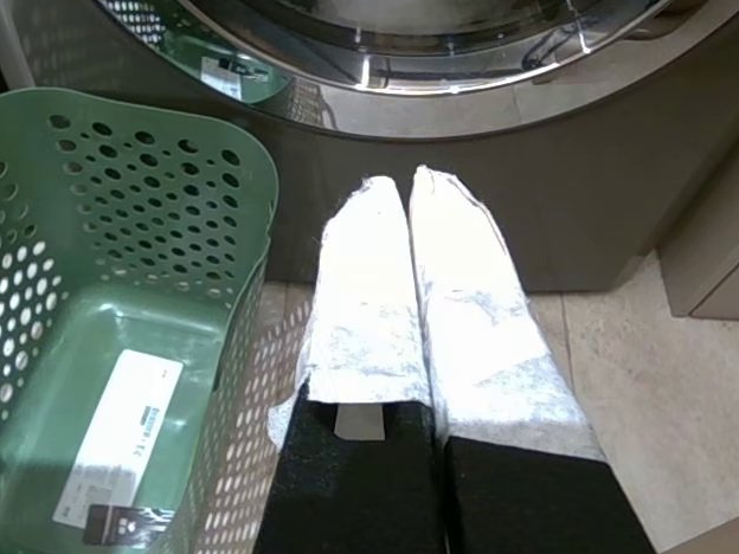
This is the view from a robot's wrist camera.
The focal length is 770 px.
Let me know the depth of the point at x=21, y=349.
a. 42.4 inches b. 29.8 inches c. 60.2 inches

b. 29.8 inches

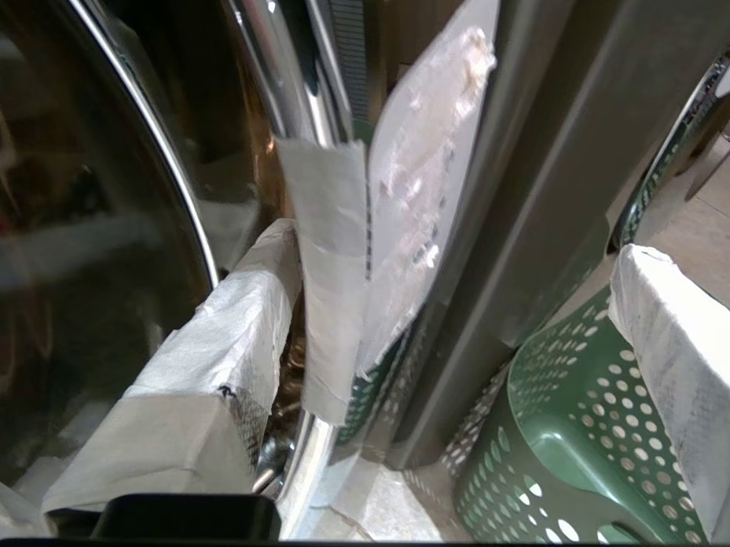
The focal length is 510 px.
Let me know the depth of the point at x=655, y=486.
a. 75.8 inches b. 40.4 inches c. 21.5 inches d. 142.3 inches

c. 21.5 inches

